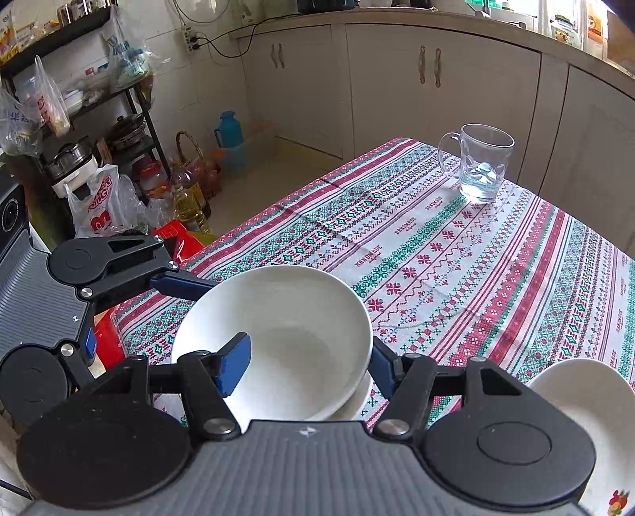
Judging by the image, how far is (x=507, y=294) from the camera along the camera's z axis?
0.26 m

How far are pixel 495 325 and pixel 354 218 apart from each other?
215mm

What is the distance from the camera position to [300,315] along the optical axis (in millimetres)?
171

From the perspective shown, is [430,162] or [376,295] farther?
[430,162]

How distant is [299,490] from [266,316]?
0.432 feet

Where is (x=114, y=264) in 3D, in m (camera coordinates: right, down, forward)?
(-0.123, -0.005, 0.161)

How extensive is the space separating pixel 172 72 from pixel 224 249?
150.0 centimetres

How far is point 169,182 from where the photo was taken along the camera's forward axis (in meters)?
1.27

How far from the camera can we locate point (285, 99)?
4.618 ft

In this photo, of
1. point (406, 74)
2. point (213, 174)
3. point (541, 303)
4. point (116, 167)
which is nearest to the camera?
point (541, 303)

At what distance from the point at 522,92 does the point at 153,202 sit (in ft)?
4.76

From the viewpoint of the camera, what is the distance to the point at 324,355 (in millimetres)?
158

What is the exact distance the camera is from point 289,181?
149.9 centimetres

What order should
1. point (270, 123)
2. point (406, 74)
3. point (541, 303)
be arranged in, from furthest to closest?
point (270, 123)
point (406, 74)
point (541, 303)

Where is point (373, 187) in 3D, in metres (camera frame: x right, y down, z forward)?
(0.096, -0.123, 0.412)

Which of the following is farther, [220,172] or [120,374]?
[220,172]

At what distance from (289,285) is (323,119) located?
1.36m

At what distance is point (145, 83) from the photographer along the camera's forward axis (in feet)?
3.03

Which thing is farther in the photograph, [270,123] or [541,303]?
[270,123]

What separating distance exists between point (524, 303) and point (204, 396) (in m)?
0.31

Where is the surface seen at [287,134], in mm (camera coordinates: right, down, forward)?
(-117, -811, 1604)

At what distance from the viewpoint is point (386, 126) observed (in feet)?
3.48

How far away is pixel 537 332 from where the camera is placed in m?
0.23
